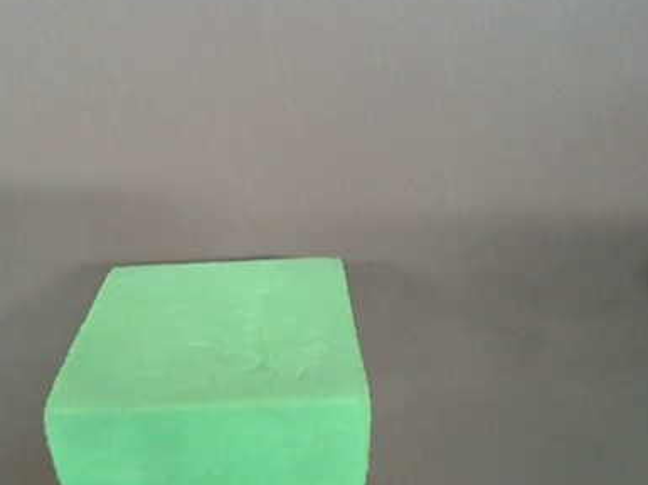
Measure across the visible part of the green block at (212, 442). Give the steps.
Actual size ≈ 5.7 cm
Opposite edges: (47, 442), (367, 442)
Apparent size = 367 − 47 = 320 px
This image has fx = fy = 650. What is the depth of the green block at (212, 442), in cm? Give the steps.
Distance = focal length × actual size ÷ apparent size = 650 × 5.7 ÷ 320 = 11.6 cm
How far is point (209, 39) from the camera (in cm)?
16.9
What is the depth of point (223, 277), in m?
0.157
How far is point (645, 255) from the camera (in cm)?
19.0
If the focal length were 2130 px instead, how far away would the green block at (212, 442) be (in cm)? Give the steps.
Distance = focal length × actual size ÷ apparent size = 2130 × 5.7 ÷ 320 = 37.9 cm
